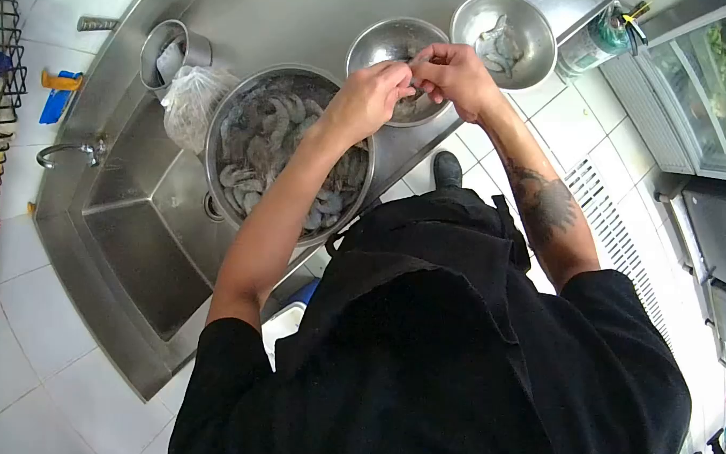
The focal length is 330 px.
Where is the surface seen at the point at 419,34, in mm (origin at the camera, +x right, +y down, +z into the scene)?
(100, -347, 522)

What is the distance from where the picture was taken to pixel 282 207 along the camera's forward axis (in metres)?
0.368

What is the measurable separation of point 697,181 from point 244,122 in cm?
184.1

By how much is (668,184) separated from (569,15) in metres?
1.240

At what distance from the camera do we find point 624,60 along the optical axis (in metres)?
0.917

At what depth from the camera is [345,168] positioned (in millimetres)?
538

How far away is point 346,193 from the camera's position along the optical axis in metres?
0.553

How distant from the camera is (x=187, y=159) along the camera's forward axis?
3.517 ft

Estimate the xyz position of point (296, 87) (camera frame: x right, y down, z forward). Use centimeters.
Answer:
(-11.7, -23.8, 52.9)

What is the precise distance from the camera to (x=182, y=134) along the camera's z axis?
1.869ft

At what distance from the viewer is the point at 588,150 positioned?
1.244 meters

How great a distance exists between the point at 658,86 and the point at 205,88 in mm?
1523

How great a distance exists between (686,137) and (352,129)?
1417 millimetres

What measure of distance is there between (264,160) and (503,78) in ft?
1.544

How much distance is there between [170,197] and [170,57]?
2.123ft

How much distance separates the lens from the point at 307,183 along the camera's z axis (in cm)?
37.4

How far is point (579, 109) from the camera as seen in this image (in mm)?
1193

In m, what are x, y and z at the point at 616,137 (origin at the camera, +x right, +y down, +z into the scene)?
(1.209, -0.420, 1.203)
